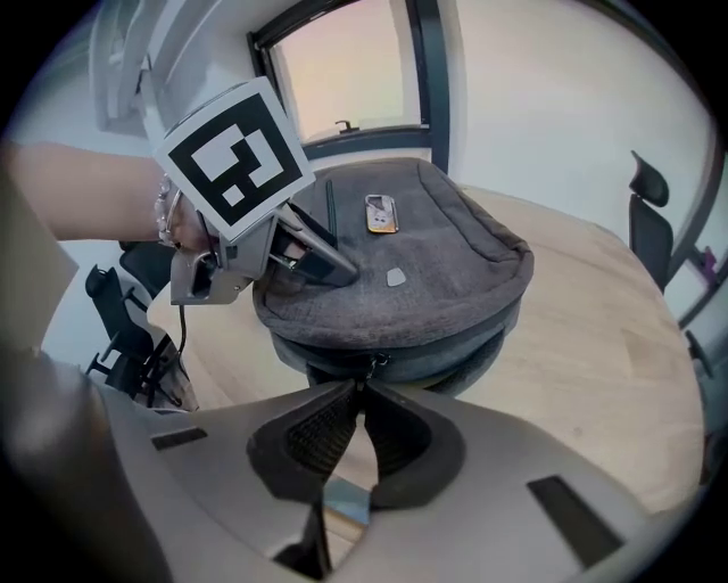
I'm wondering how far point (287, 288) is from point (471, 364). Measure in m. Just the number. 0.196
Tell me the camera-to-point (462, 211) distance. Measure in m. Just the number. 0.213
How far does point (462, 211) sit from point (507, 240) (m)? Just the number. 0.083
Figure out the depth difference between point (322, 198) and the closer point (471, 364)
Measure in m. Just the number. 0.135
